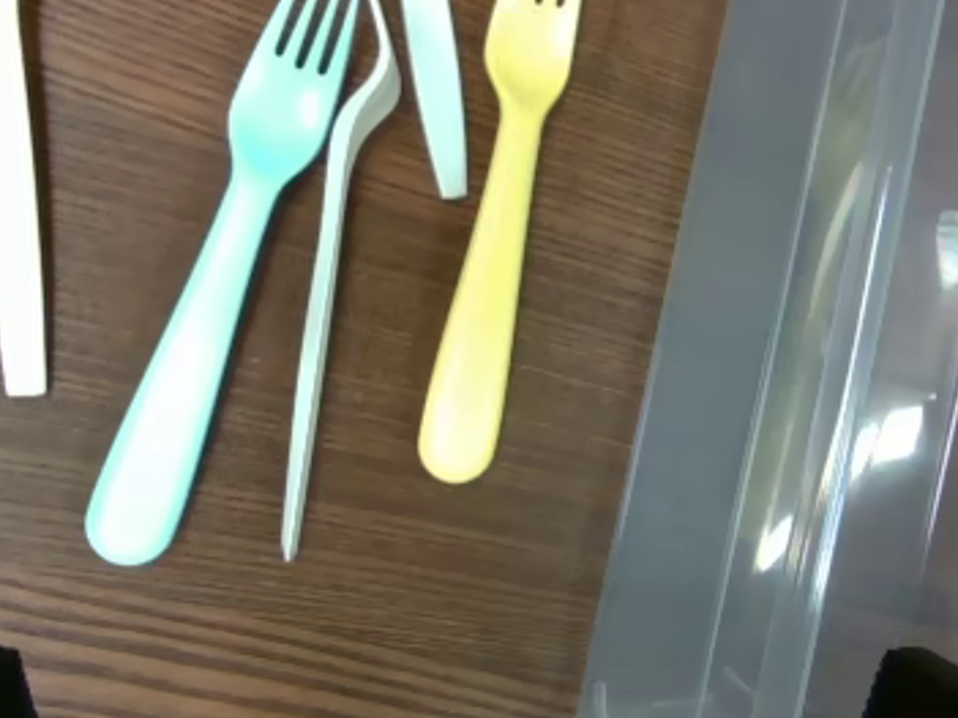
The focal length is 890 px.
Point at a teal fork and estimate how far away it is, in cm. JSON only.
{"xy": [287, 88], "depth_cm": 23.1}
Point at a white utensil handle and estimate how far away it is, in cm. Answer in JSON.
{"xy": [9, 165], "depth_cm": 21.5}
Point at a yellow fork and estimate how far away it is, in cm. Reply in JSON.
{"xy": [530, 36], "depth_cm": 25.0}
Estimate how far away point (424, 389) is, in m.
0.247
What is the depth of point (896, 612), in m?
0.291
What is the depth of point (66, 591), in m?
0.223
